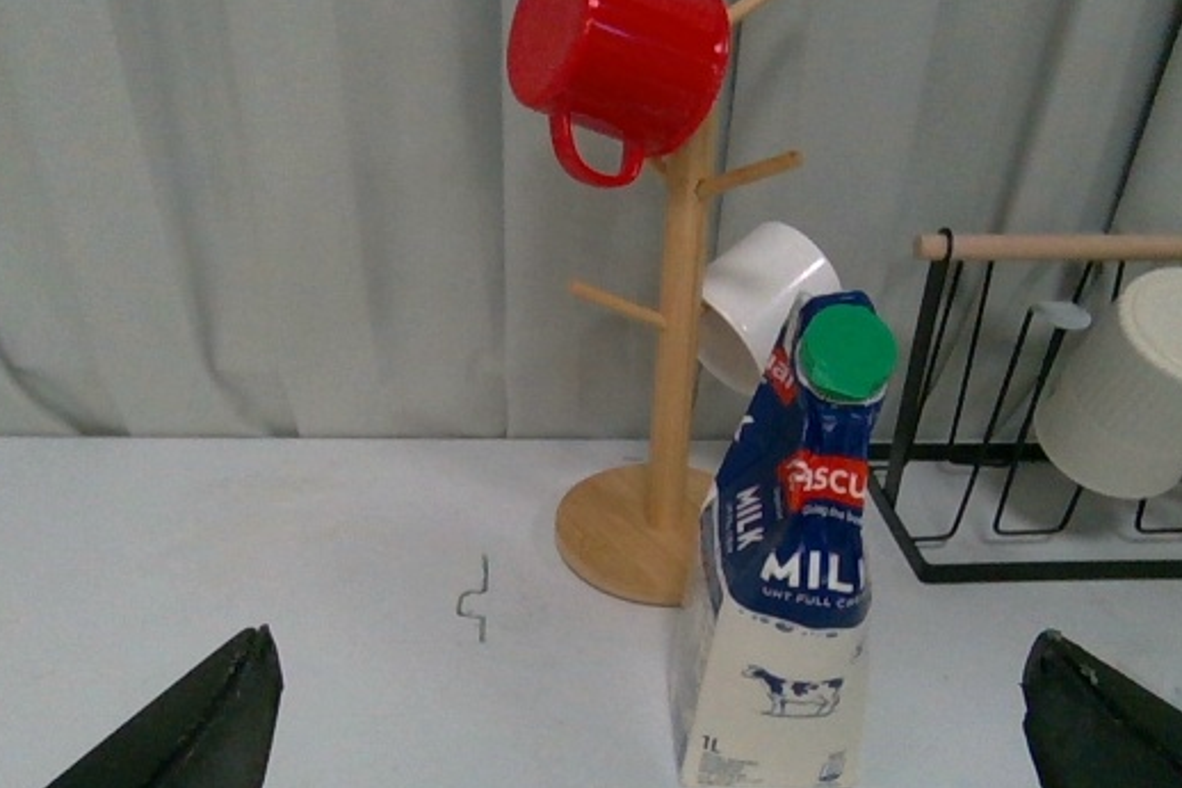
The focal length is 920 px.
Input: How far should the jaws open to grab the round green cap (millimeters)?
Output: 30
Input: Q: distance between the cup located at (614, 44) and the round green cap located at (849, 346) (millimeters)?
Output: 154
